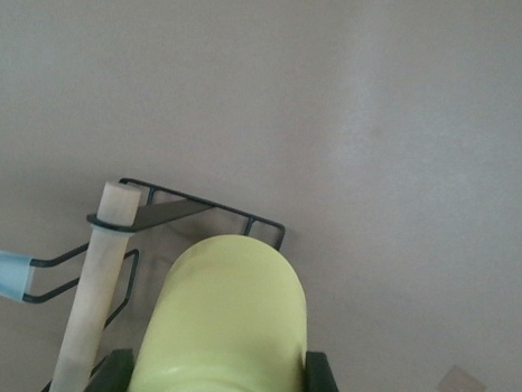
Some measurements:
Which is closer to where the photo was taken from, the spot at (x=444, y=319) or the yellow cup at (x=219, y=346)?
yellow cup at (x=219, y=346)
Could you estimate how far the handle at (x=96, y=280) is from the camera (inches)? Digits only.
5.7
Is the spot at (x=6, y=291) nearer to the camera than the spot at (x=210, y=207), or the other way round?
spot at (x=6, y=291)
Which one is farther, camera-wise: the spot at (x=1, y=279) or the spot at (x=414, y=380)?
spot at (x=414, y=380)
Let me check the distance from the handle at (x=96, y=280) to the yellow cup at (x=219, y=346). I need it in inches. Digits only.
1.9
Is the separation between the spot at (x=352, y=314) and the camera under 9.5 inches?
No.
